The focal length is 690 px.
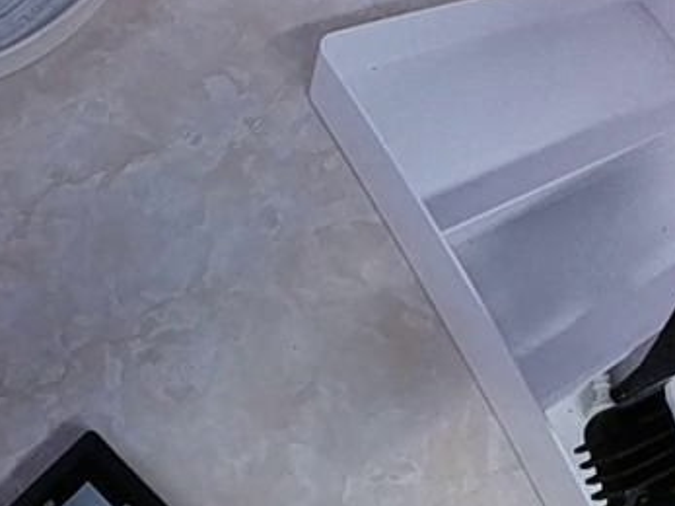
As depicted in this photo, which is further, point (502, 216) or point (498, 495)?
point (502, 216)

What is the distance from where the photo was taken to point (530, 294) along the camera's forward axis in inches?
12.09

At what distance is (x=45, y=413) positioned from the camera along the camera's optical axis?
0.796ft

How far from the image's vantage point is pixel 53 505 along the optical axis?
0.215 m

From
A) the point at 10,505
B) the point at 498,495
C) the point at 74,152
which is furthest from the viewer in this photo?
the point at 74,152

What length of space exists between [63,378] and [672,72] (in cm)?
39.0

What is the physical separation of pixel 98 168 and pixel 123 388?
3.89 inches

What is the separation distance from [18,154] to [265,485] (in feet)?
0.588

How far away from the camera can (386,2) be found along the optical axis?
1.191 ft

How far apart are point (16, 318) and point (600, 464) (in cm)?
22.0

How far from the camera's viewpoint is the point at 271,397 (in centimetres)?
26.4

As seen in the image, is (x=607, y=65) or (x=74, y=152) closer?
(x=74, y=152)

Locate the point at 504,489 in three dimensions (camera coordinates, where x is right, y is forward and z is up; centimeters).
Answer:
(7.0, 26.9, -9.7)

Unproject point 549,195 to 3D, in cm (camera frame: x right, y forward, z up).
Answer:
(10.6, 33.2, 2.9)

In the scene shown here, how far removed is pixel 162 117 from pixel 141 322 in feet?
0.321

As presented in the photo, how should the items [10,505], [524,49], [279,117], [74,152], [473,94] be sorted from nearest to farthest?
1. [10,505]
2. [74,152]
3. [279,117]
4. [473,94]
5. [524,49]

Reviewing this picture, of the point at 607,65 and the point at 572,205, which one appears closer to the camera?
the point at 572,205

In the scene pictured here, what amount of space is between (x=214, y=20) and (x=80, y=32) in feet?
0.223

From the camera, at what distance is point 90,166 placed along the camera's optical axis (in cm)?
28.8

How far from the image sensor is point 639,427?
177mm

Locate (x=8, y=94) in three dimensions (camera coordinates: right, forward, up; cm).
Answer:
(-15.4, 29.4, 7.7)

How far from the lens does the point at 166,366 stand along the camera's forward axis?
260 millimetres

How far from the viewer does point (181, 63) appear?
31.9cm
